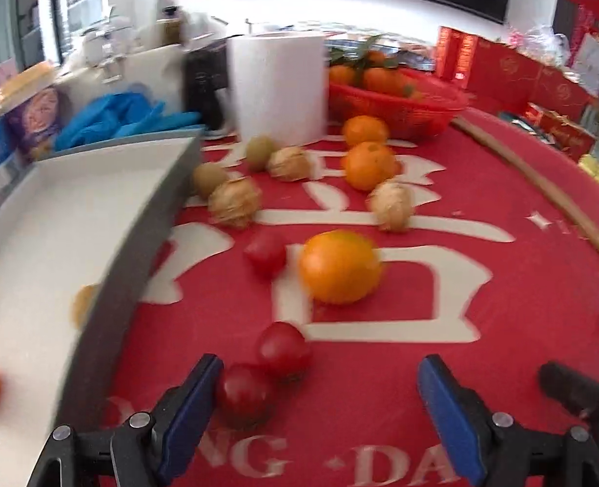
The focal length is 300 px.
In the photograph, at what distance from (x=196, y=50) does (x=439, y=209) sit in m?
0.26

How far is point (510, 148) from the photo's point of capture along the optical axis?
29.9 centimetres

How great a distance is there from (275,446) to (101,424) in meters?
0.08

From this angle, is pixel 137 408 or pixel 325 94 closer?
pixel 137 408

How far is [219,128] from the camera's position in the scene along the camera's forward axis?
0.918 ft

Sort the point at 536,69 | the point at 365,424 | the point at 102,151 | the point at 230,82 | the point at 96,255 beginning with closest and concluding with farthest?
1. the point at 365,424
2. the point at 96,255
3. the point at 102,151
4. the point at 230,82
5. the point at 536,69

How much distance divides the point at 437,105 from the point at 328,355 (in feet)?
0.73

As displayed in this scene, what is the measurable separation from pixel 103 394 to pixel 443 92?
40.7cm

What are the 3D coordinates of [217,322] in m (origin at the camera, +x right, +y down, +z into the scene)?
(-0.039, 0.036, 0.134)

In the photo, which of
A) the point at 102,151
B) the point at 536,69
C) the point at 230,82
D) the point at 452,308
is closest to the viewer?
the point at 452,308

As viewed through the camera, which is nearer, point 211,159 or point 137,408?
point 137,408

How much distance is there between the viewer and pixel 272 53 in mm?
191

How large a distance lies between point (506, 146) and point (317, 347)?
354 millimetres

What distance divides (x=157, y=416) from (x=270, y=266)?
0.293ft

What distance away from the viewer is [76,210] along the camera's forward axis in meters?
0.20

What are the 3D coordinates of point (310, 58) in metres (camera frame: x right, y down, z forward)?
(0.006, -0.147, 0.204)

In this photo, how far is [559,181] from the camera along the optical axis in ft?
0.84

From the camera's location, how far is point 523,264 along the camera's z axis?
0.16 meters

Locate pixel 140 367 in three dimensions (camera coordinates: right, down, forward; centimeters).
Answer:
(-7.5, 5.4, 11.6)

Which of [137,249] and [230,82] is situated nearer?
[137,249]

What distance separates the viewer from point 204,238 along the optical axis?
0.571 ft

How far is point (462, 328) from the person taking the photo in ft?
0.42

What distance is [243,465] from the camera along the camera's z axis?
89 mm
